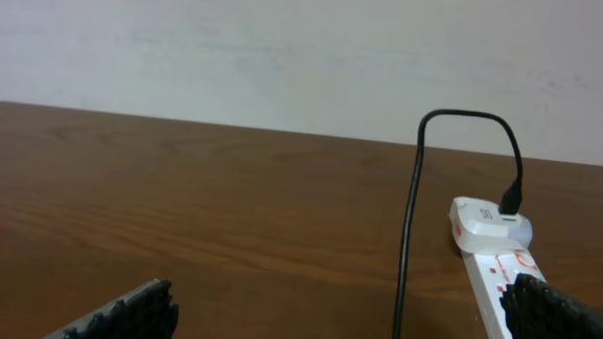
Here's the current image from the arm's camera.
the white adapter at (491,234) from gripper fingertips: 270 millimeters
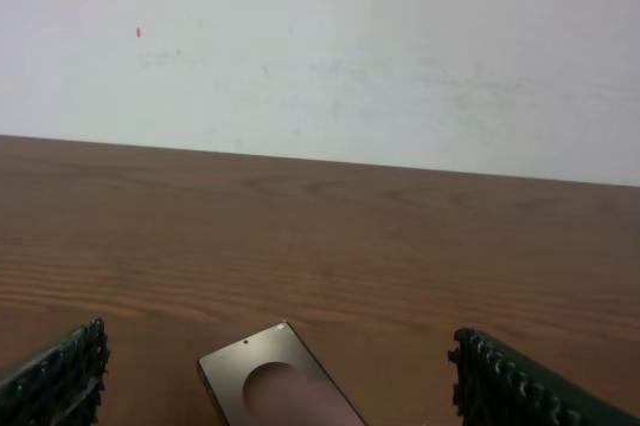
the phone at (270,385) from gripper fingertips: 195 millimeters
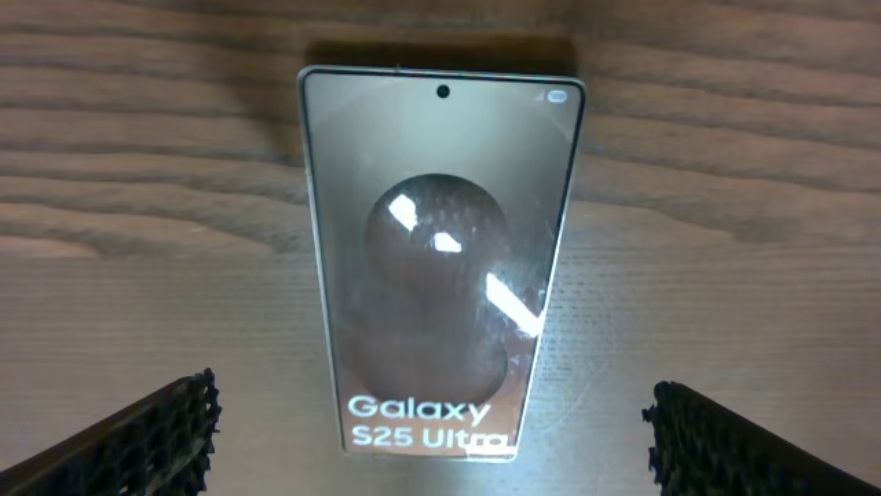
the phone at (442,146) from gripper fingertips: 70 millimeters
